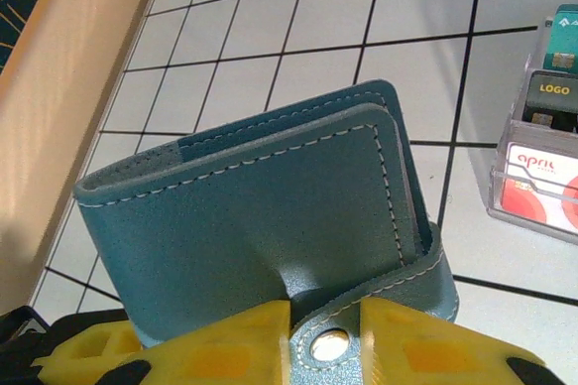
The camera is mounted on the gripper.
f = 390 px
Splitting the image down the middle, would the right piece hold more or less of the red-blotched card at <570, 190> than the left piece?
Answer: More.
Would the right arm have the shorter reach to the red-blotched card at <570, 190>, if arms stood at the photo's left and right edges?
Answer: Yes.
